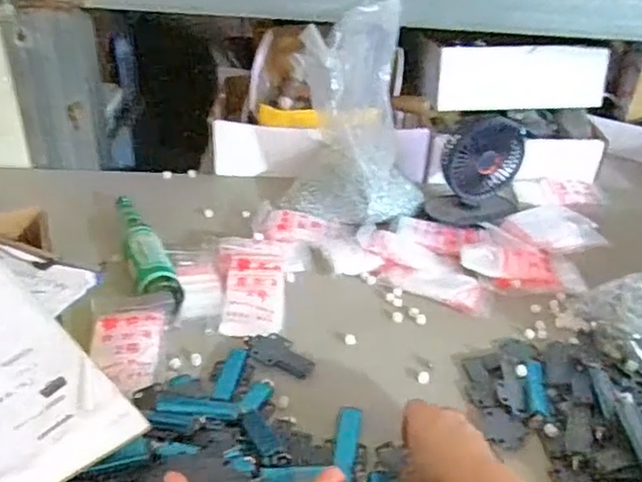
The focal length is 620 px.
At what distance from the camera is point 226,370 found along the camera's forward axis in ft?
2.123

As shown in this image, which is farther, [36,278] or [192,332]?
[192,332]

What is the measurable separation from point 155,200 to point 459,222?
447 millimetres

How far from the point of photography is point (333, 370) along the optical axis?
661mm

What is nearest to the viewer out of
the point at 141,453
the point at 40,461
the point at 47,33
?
the point at 40,461

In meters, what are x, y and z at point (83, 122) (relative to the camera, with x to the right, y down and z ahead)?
(-0.364, -0.182, 0.968)

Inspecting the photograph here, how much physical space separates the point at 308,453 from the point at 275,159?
54.3cm

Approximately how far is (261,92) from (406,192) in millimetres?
334

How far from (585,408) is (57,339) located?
0.494 m

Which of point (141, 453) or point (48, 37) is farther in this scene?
point (48, 37)

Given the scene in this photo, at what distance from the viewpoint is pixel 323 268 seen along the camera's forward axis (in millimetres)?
803

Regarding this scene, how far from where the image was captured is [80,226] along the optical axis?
87.7 cm

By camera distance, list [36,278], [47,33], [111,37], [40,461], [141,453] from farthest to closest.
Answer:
1. [111,37]
2. [47,33]
3. [36,278]
4. [141,453]
5. [40,461]

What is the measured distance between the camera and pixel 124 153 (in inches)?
49.82

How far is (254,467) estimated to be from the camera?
0.505 m

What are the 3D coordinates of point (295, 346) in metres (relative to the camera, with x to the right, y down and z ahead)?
(-0.028, 0.116, 0.685)

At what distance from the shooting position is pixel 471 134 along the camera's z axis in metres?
0.858

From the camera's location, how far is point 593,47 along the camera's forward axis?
1009 millimetres

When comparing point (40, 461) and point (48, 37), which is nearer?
point (40, 461)

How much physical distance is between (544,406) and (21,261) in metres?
0.534

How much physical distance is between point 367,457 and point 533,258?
37.6 cm

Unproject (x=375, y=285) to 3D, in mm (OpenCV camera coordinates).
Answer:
(70, 57, 791)

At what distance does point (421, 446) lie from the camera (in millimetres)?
492
